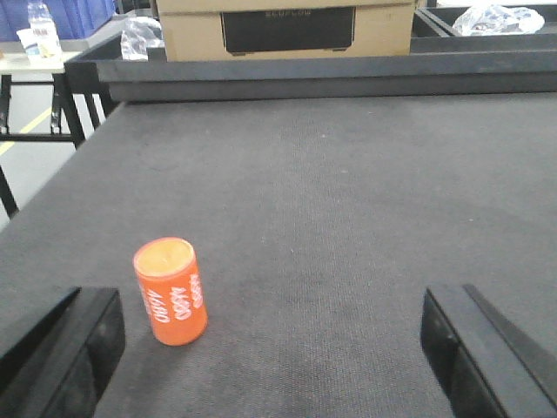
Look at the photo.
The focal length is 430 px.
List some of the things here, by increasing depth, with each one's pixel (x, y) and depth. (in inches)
- orange cylindrical bottle: [166, 269]; 12.9 in
- cardboard box: [194, 30]; 31.3 in
- clear plastic bottle: [41, 22]; 47.6 in
- clear plastic bag: [141, 33]; 51.5 in
- clear plastic bag: [491, 19]; 58.2 in

